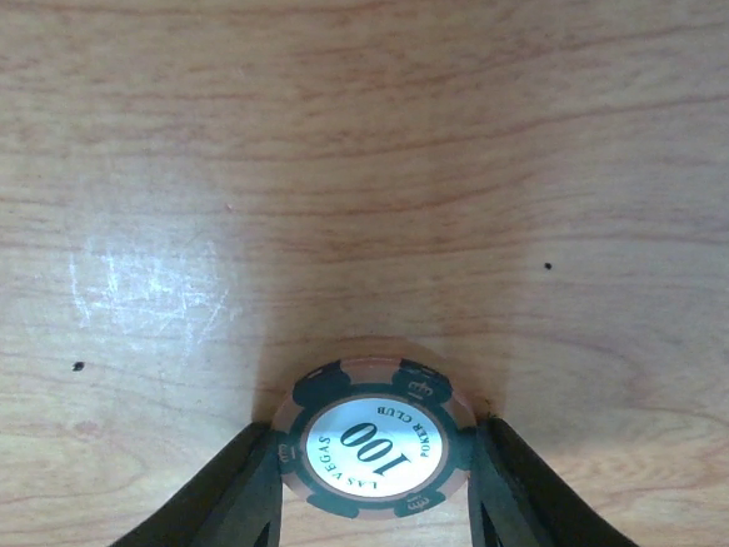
| Euclidean pixel (344, 230)–pixel (49, 424) (centimetres) | 7.1 |
| range to pixel (544, 414) (centimetres) | 9.2 |
| distance from camera to pixel (412, 277) (centimetres) | 8.0 |
| foreground pick, pixel (49, 424) vs pixel (213, 89) | pixel (213, 89) |
| pixel (544, 414) ↔ pixel (213, 89) distance (centimetres) | 8.0 |
| camera depth of pixel (697, 331) (centimetres) | 8.4 |
